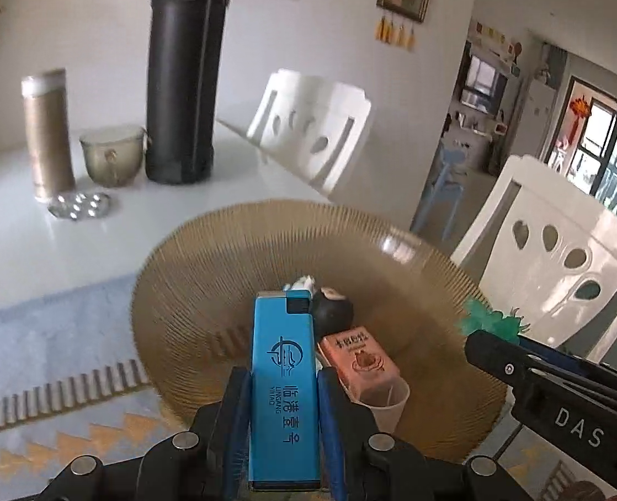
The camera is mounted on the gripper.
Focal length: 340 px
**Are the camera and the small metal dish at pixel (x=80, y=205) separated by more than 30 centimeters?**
Yes

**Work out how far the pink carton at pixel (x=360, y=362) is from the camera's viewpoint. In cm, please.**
Roughly 23.6 centimeters.

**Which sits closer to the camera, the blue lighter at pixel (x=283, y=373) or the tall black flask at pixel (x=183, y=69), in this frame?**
The blue lighter, it seems.

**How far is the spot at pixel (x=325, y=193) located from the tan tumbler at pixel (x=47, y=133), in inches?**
Straight line: 19.6 inches.

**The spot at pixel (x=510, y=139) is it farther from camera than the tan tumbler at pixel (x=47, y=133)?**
Yes

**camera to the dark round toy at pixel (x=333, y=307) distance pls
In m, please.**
Depth: 0.265 meters.

